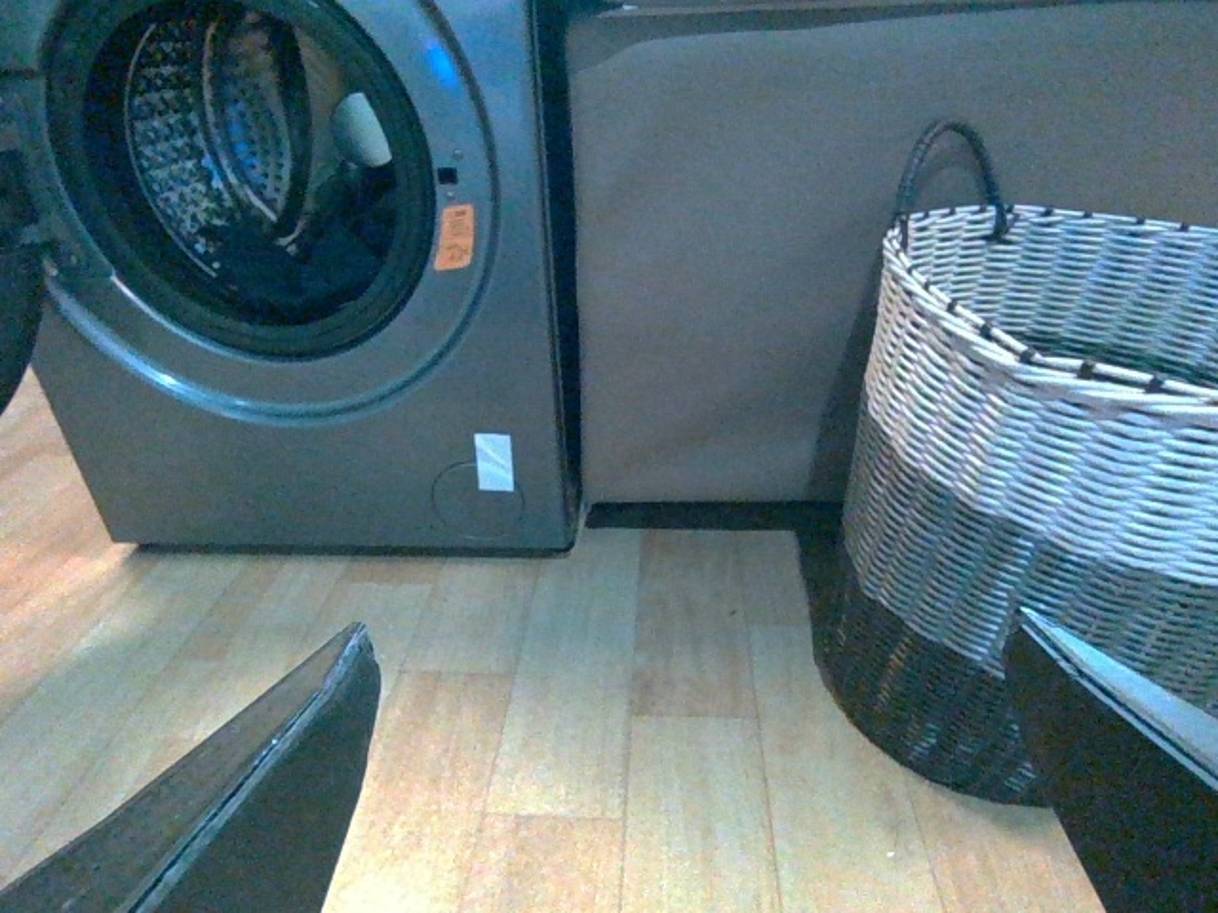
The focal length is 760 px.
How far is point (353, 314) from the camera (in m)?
0.803
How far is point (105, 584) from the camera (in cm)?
91.9
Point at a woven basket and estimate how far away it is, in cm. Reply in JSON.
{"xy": [1034, 470], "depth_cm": 50.2}
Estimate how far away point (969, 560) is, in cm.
56.1
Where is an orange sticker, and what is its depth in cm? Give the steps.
Location: (453, 255)
Edges: (452, 269), (461, 207)
Size in pixels = sqrt((461 - 452)^2 + (269 - 207)^2) = 63 px
True size ≈ 6.0 cm
Depth = focal length * true size / size in pixels = 760 * 6.0 / 63 = 72.4 cm
